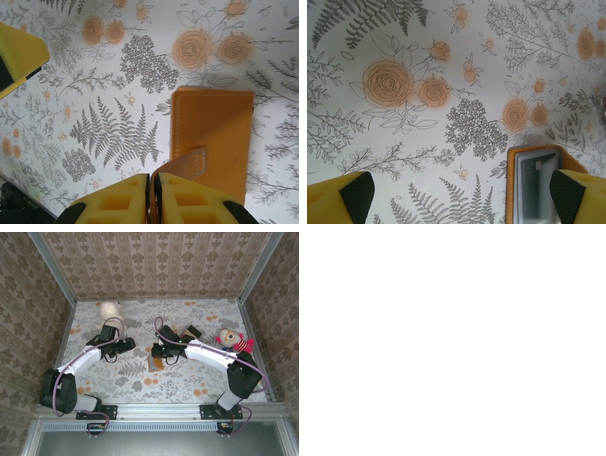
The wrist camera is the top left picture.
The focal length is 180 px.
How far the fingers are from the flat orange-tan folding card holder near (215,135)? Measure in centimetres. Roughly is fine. 8
